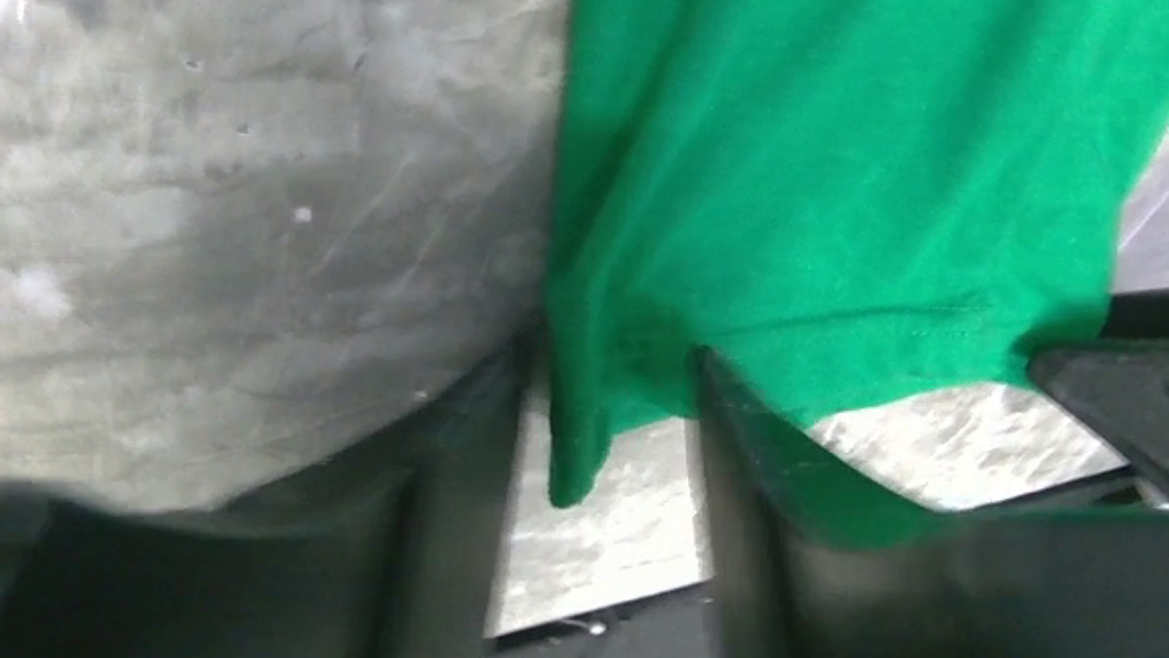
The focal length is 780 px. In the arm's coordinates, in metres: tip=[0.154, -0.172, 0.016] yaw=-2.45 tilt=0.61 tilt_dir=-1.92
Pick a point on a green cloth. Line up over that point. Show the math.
Green cloth: at (892, 22)
Where the gripper would land: (597, 350)
Error right in the picture ≈ 0.067 m
Error up in the picture ≈ 0.054 m
Picture right, in the arm's axes = (cos(yaw), sin(yaw)) = (cos(-2.45), sin(-2.45)) = (-0.770, -0.638)
Picture up, in the arm's axes = (-sin(yaw), cos(yaw)) = (0.638, -0.770)
Move = error right × picture right + error up × picture up = 0.067 × (-0.770, -0.638) + 0.054 × (0.638, -0.770) = (-0.017, -0.084) m
Target = tip + move = (0.154, -0.172) + (-0.017, -0.084) = (0.137, -0.256) m
Length of the move = √((-0.017)² + (-0.084)²) = 0.086 m
Lined up before the move (within 0.02 m)? 0.086 ≥ 0.02, so no
